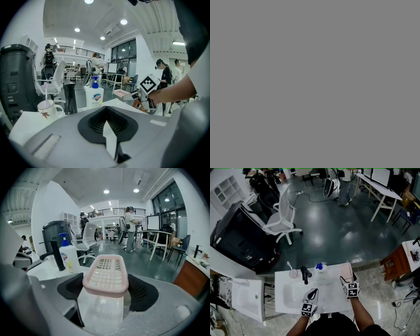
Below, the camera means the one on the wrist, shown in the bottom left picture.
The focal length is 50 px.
**In this picture, how far from the camera is the spot at <66, 217>?**
Roughly 1.71 m from the viewpoint.

**How far into the scene is the spot at <105, 211>, counting from the camera?**
Maybe 4.90 m.

**Pick the nearer of the spot at <96, 249> and the spot at <107, 243>.**
Going with the spot at <96, 249>.

**Which of the spot at <132, 245> and the spot at <132, 256> is at the greater distance from the camera?**
Probably the spot at <132, 245>.

**what is distance of the spot at <143, 230> to the camera**
1.46 m, roughly.

**Distance of the spot at <96, 249> relative to the spot at <105, 211>?**
Somewhere around 5.32 m.

